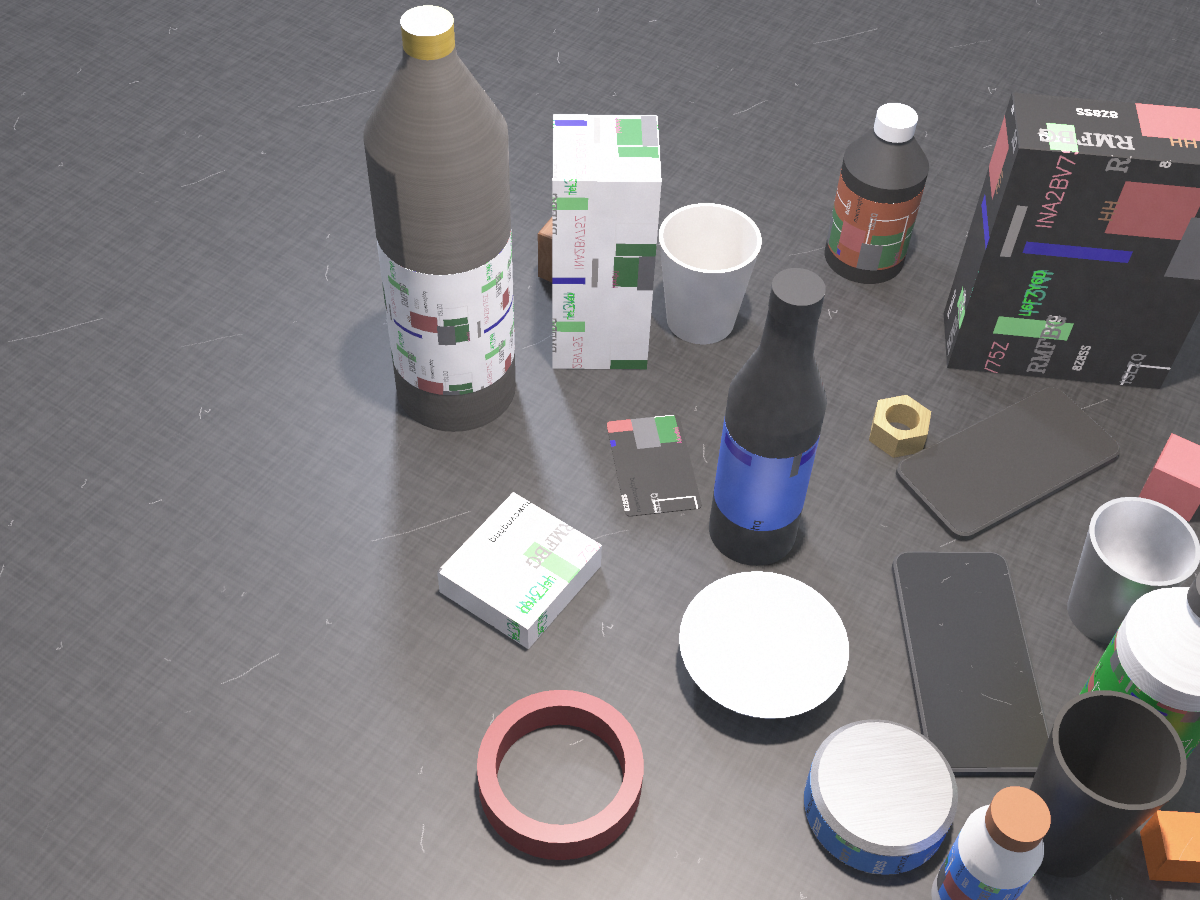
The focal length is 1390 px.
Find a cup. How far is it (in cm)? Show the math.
Position in the image: (706, 246)
Edges: (676, 335), (721, 205)
Apparent size = sqrt((721 - 676)^2 + (335 - 205)^2) = 138 px
True size: about 10.3 cm
Distance from the camera = focal length * true size / apparent size = 1390 * 10.3 / 138 = 103.7 cm
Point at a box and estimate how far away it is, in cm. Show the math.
Position in the image: (604, 239)
Edges: (553, 241), (656, 241)
Apparent size = 656 - 553 = 103 px
True size: about 7.0 cm
Distance from the camera = focal length * true size / apparent size = 1390 * 7.0 / 103 = 94.5 cm
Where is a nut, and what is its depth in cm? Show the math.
Position in the image: (902, 415)
Edges: (894, 457), (906, 395)
Apparent size = sqrt((906 - 894)^2 + (457 - 395)^2) = 63 px
True size: about 4.8 cm
Distance from the camera = focal length * true size / apparent size = 1390 * 4.8 / 63 = 105.9 cm
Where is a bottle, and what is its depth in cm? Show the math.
Position in the image: (443, 231)
Edges: (374, 222), (510, 214)
Apparent size = sqrt((510 - 374)^2 + (222 - 214)^2) = 136 px
True size: about 8.5 cm
Distance from the camera = focal length * true size / apparent size = 1390 * 8.5 / 136 = 86.9 cm
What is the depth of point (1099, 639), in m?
0.901
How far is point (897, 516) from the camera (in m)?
0.963
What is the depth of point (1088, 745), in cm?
78.4
